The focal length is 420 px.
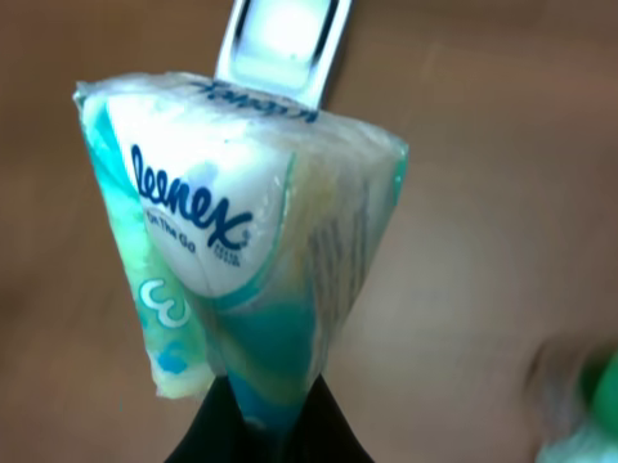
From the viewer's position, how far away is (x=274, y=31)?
0.317m

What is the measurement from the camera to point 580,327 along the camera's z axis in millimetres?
328

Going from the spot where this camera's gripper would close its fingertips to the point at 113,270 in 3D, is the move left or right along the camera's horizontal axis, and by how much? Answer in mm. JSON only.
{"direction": "left", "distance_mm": 165}

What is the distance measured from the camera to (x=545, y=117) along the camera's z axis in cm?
37.0

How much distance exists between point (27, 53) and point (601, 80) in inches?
21.88

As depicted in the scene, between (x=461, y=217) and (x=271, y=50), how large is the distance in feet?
0.668

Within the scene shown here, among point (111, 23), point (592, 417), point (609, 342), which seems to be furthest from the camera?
point (111, 23)

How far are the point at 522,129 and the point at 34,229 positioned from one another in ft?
1.464

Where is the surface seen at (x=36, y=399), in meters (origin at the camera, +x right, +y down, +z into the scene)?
(-0.228, 0.141, 0.333)

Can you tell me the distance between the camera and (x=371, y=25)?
40.2 cm

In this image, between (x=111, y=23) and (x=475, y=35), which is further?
(x=111, y=23)

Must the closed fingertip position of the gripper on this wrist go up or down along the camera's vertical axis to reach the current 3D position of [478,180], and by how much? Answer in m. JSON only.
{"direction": "up", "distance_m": 0.077}

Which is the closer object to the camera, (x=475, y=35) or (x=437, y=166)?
(x=437, y=166)

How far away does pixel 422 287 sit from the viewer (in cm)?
34.1

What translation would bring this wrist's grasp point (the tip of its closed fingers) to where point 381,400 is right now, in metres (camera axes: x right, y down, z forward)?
(0.061, 0.095, 0.227)

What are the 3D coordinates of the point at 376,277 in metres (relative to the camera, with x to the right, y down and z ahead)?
(0.054, 0.037, 0.344)

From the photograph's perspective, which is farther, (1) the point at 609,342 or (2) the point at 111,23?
(2) the point at 111,23

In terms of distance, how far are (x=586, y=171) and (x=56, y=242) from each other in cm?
46.4

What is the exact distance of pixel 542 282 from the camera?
337 millimetres

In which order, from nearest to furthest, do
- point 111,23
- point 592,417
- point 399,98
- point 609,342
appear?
1. point 592,417
2. point 609,342
3. point 399,98
4. point 111,23

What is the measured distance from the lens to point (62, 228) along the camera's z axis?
369 millimetres

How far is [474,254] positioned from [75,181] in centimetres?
36.1

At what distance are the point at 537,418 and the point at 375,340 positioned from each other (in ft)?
0.418

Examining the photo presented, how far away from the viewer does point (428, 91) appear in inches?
15.04

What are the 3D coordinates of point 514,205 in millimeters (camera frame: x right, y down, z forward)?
(168, -22, 353)

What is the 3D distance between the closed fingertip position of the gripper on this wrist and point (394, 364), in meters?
0.253

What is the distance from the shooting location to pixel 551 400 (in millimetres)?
316
